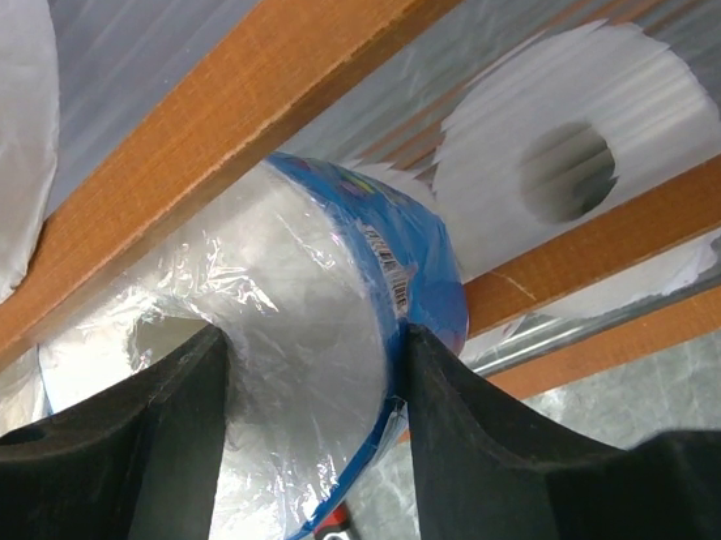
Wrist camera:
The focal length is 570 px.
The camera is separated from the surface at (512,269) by 21.0 cm.
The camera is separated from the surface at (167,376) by 10.1 cm.
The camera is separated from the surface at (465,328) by 21.1 cm.
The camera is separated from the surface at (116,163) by 11.7 cm.
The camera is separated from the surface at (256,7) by 9.5 cm.
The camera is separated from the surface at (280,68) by 9.3 cm.
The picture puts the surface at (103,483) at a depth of 6.3 cm.
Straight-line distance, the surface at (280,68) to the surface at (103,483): 6.7 cm.
